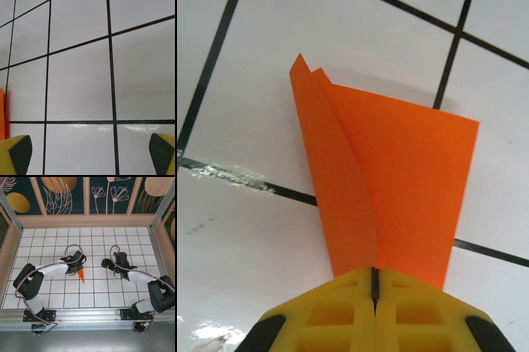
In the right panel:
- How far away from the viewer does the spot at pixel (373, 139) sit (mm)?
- Approximately 128 millimetres.
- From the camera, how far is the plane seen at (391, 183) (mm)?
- Approximately 128 millimetres.
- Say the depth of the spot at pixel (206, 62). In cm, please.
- Approximately 12.2 centimetres.
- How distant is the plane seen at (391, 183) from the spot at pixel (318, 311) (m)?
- Approximately 0.069 metres.
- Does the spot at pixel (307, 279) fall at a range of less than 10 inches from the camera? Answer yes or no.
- Yes.
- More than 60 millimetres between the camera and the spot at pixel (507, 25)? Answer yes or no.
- Yes.
